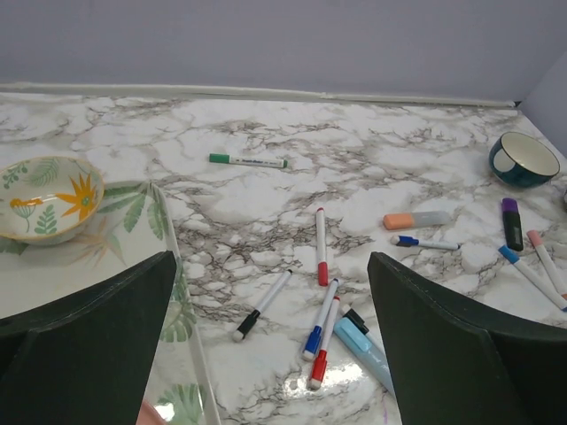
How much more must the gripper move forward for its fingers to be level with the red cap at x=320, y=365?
about 3.6 cm

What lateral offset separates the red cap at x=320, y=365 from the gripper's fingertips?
right: 4.4 cm

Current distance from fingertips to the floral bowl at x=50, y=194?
about 40.2 cm

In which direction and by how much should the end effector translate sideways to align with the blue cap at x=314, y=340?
right: 3.8 cm

